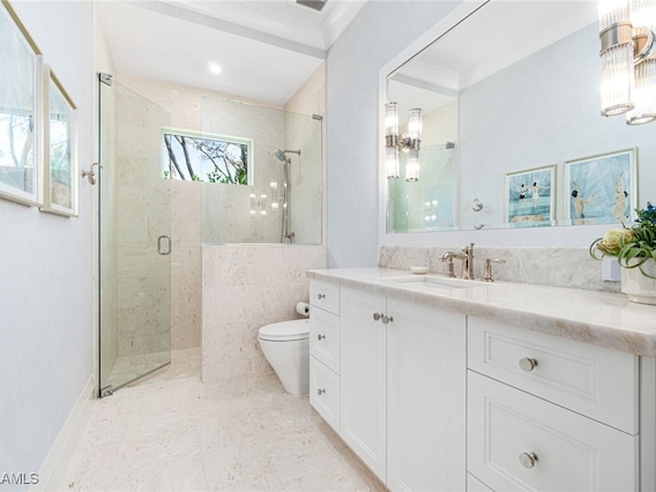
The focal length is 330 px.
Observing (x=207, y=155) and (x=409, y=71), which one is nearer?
(x=409, y=71)

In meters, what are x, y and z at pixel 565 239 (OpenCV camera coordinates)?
(0.85, -0.02, 1.18)

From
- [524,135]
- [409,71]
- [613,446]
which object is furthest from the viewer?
[409,71]

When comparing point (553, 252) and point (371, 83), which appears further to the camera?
point (371, 83)

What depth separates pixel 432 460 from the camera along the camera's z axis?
1.01 metres

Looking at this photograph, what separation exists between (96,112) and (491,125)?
2350 millimetres

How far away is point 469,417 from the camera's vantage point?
2.91 feet

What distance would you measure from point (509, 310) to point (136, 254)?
2.62 metres

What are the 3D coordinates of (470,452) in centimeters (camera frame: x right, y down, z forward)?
(38, 55, 88)

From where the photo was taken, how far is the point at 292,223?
297 cm

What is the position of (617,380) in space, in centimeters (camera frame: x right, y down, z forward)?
(53, 24, 60)

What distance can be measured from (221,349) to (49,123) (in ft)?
5.74

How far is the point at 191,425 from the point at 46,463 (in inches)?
26.7

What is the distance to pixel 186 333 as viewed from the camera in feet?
10.2

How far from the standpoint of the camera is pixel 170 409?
6.57 feet

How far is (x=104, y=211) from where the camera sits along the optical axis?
2260 millimetres

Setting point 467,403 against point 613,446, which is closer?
point 613,446

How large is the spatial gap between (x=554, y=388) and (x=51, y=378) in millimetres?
1725

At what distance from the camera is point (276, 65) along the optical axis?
289cm

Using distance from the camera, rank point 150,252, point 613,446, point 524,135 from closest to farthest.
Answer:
point 613,446, point 524,135, point 150,252

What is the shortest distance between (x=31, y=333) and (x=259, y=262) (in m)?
1.55

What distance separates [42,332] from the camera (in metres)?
1.23

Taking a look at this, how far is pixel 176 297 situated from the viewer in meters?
3.08
